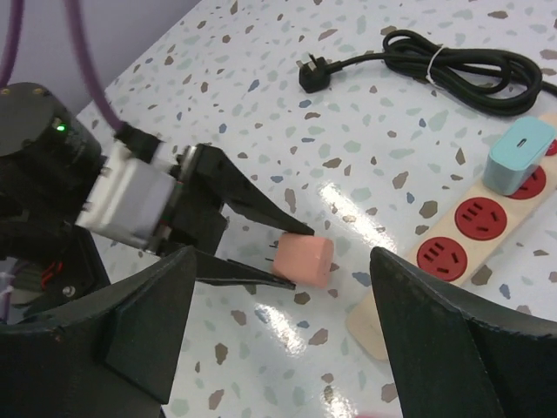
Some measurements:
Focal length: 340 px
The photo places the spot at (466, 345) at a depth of 67 millimetres.
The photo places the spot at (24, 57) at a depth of 549 millimetres.
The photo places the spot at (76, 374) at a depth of 66 millimetres.
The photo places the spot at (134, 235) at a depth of 171 millimetres.
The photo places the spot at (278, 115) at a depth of 427 millimetres.
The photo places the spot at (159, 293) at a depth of 108 millimetres.
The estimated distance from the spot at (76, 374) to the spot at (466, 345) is 77 millimetres.
